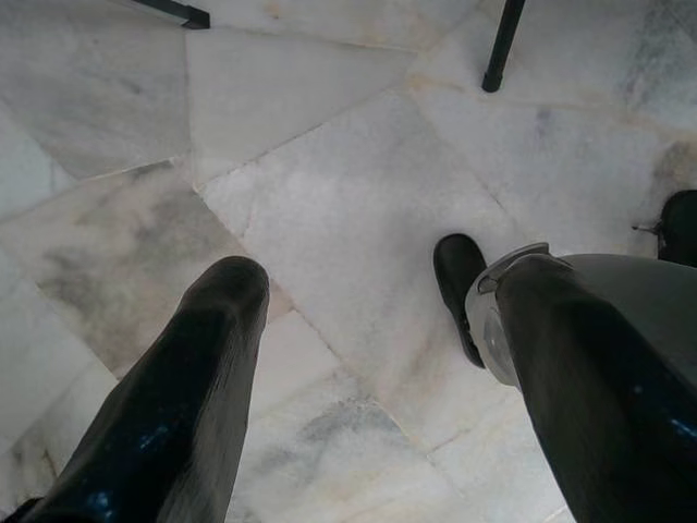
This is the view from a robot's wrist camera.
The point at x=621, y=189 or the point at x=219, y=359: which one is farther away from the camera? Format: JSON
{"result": "point at x=621, y=189"}

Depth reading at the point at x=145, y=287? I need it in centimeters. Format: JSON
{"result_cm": 60.0}

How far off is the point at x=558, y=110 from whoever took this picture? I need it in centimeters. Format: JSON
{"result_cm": 54.7}

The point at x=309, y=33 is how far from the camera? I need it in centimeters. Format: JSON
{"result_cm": 56.1}

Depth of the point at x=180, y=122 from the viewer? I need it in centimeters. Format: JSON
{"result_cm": 58.0}

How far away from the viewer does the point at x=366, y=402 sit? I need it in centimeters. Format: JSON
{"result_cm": 60.3}

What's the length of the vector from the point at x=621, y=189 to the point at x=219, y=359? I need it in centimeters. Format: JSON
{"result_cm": 61.5}

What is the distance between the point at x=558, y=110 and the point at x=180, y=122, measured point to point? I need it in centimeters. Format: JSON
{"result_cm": 48.7}

